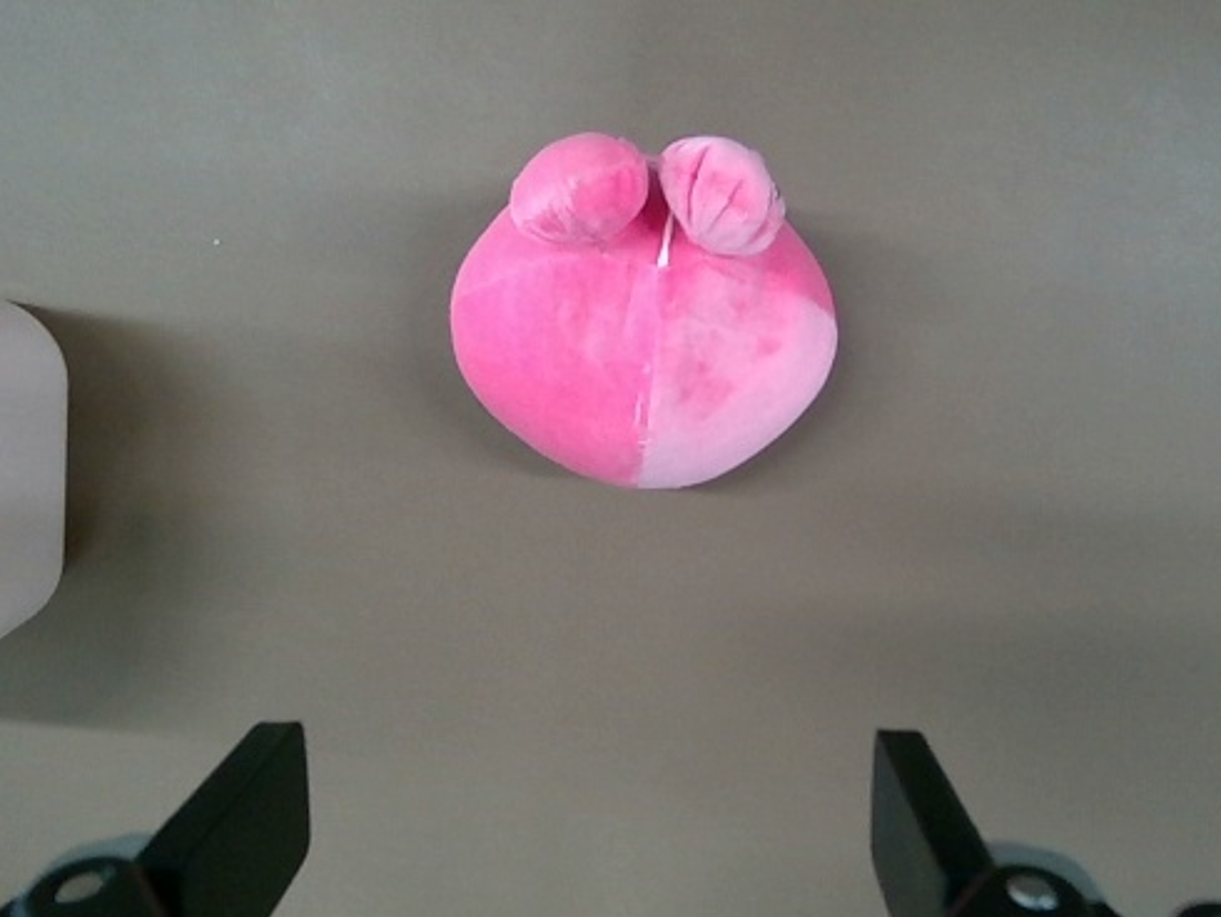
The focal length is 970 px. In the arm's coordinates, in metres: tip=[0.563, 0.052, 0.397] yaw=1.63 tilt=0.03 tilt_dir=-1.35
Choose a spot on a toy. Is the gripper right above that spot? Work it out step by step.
Toy: pixel (644, 310)
Where the gripper would land: (653, 458)
Offset right in the picture ~ -0.003 m
Offset up in the picture ~ 0.068 m
Picture right, in the arm's axes = (cos(yaw), sin(yaw)) = (cos(1.63), sin(1.63)) = (-0.059, 0.998)
Picture up, in the arm's axes = (-sin(yaw), cos(yaw)) = (-0.998, -0.059)
Move = offset right * picture right + offset up * picture up = -0.003 * (-0.059, 0.998) + 0.068 * (-0.998, -0.059) = (-0.068, -0.007) m
Target = tip + move = (0.563, 0.052) + (-0.068, -0.007) = (0.495, 0.045) m
Distance to move = sqrt((-0.068)**2 + (-0.007)**2) = 0.068 m
Lined up (within 0.02 m)? 0.068 >= 0.02, so no
